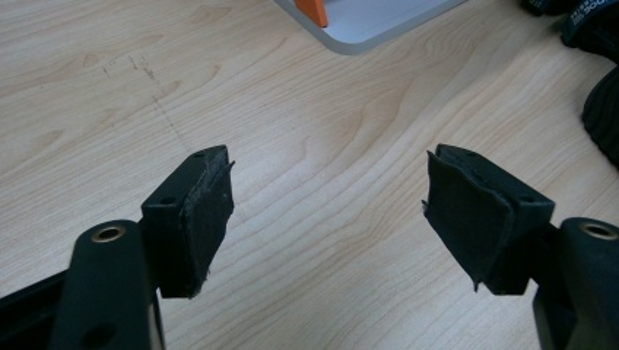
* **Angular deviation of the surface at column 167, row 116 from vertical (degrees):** 90 deg
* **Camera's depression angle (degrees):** 60 deg
